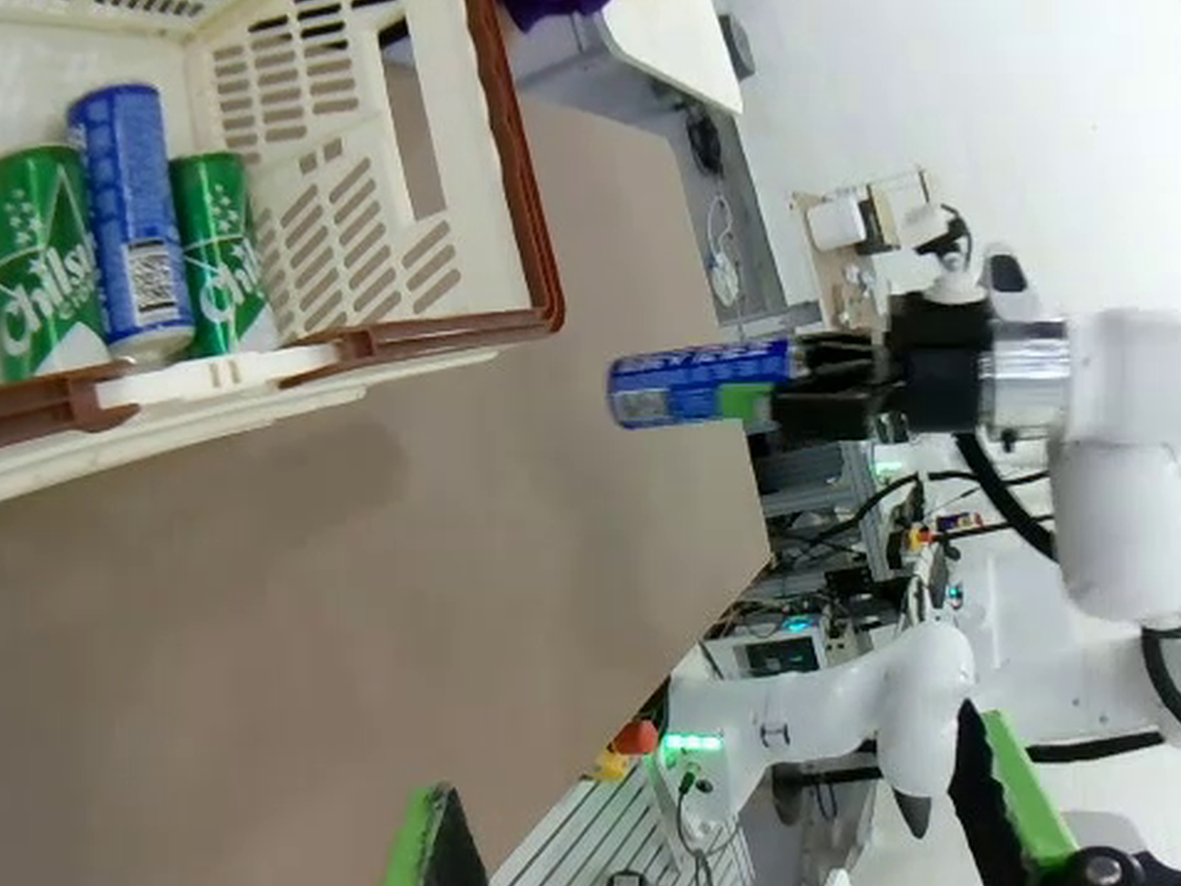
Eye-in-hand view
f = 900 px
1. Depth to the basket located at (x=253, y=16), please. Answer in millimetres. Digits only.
405
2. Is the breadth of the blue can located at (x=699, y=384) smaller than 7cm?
yes
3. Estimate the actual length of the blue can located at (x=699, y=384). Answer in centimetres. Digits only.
12.6
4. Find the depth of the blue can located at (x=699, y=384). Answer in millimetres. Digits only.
585
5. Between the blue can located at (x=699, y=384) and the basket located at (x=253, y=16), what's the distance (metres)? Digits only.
0.362
